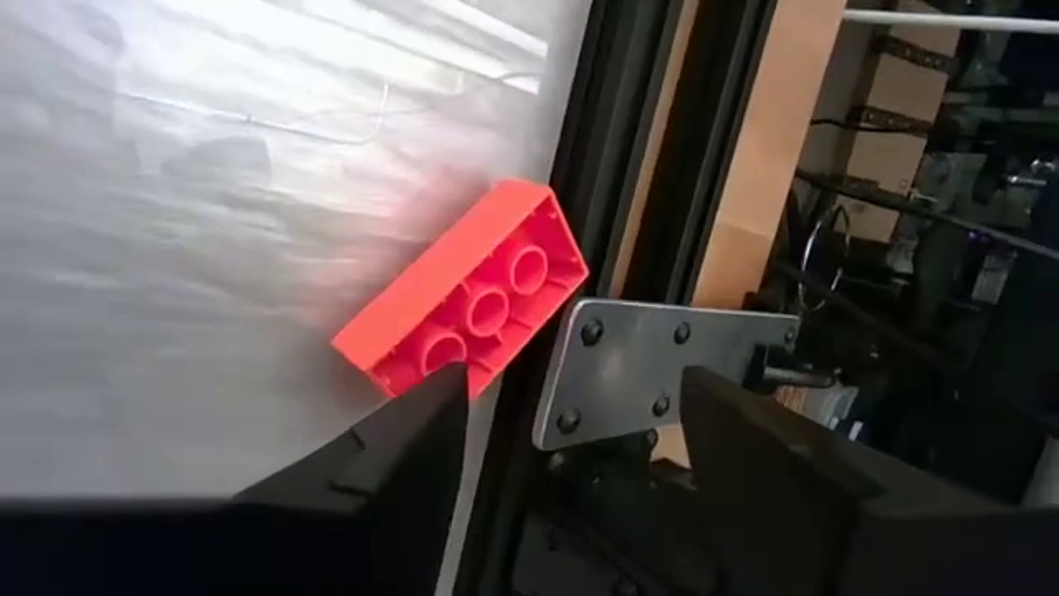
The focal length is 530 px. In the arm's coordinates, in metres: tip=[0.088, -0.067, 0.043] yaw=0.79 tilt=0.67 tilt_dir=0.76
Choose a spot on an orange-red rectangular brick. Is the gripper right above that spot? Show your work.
Orange-red rectangular brick: at (467, 288)
Going straight down, the gripper lands at: (468, 321)
Error right in the picture ≈ 0.001 m
Error up in the picture ≈ 0.008 m
Picture right, in the arm's axes = (cos(yaw), sin(yaw)) = (cos(0.79), sin(0.79)) = (0.704, 0.710)
Picture up, in the arm's axes = (-sin(yaw), cos(yaw)) = (-0.710, 0.704)
Move = error right * picture right + error up * picture up = 0.001 * (0.704, 0.710) + 0.008 * (-0.710, 0.704) = (-0.005, 0.006) m
Target = tip + move = (0.088, -0.067) + (-0.005, 0.006) = (0.083, -0.061) m
Length of the move = sqrt((-0.005)^2 + 0.006^2) = 0.008 m
Lined up (within 0.02 m)? 0.008 < 0.02, so yes
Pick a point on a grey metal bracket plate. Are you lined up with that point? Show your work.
Grey metal bracket plate: at (662, 373)
Going straight down, the gripper lands at: (468, 321)
Error right in the picture ≈ 0.091 m
Error up in the picture ≈ -0.049 m
Picture right, in the arm's axes = (cos(yaw), sin(yaw)) = (cos(0.79), sin(0.79)) = (0.704, 0.710)
Picture up, in the arm's axes = (-sin(yaw), cos(yaw)) = (-0.710, 0.704)
Move = error right * picture right + error up * picture up = 0.091 * (0.704, 0.710) + (-0.049) * (-0.710, 0.704) = (0.099, 0.030) m
Target = tip + move = (0.088, -0.067) + (0.099, 0.030) = (0.187, -0.037) m
Length of the move = sqrt(0.099^2 + 0.030^2) = 0.103 m
Lined up (within 0.02 m)? 0.103 >= 0.02, so no
